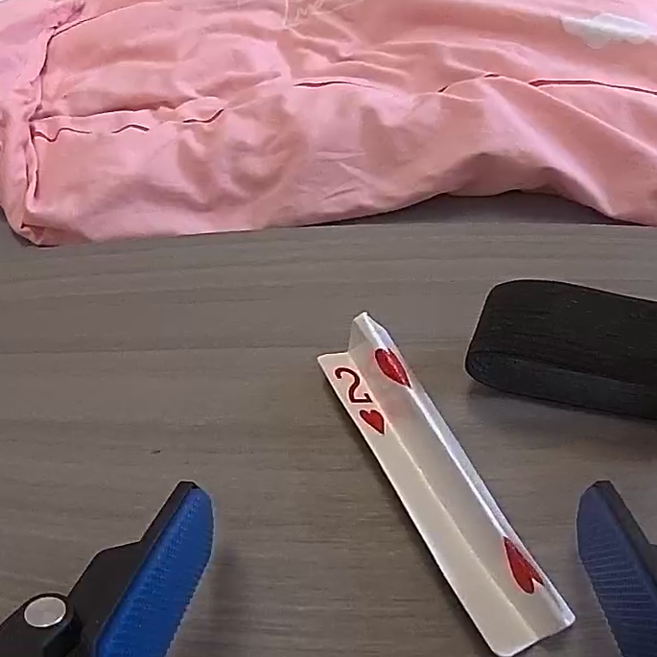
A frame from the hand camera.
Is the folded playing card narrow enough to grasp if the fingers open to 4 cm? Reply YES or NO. YES
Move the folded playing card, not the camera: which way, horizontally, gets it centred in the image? left
